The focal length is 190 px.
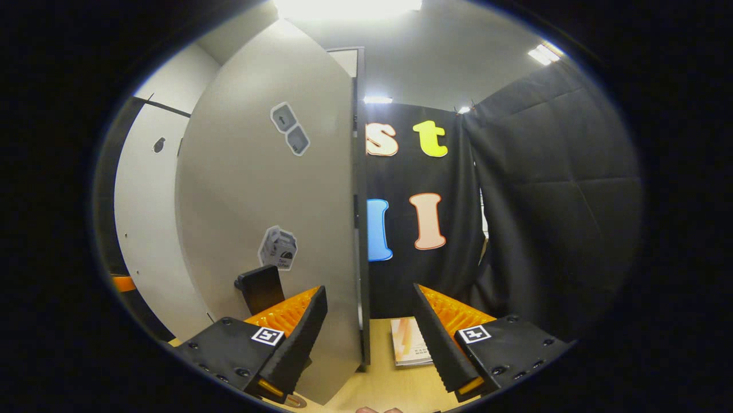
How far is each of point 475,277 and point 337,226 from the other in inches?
38.49

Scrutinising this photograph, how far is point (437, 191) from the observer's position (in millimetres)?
901

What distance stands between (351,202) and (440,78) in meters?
1.704

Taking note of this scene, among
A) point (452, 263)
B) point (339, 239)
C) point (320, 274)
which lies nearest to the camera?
point (320, 274)

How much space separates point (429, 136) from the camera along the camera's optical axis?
93.4 centimetres

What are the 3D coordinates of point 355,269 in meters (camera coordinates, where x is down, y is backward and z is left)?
(0.119, -0.309, 0.022)

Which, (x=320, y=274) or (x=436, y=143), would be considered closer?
(x=320, y=274)

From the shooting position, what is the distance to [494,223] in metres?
0.746

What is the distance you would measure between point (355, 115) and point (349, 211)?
19.5 cm

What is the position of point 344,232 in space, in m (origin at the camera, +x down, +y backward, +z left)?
(0.038, -0.276, 0.035)

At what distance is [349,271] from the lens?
0.286 metres

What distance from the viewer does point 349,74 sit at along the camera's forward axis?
0.900 feet

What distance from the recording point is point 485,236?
0.846m

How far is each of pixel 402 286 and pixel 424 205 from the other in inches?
18.85

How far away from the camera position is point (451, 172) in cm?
92.1

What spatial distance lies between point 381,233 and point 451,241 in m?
0.408

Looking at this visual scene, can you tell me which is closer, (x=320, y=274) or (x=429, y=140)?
(x=320, y=274)

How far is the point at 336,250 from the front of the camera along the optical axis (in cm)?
25.1

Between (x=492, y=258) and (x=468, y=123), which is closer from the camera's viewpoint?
(x=492, y=258)

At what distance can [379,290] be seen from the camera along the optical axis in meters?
0.819

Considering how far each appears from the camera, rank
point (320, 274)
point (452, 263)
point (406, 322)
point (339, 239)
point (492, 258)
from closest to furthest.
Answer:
point (320, 274) → point (339, 239) → point (406, 322) → point (492, 258) → point (452, 263)

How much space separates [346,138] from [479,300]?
109.1cm

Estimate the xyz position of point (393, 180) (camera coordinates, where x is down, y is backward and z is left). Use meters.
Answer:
(-0.166, -0.880, -0.129)
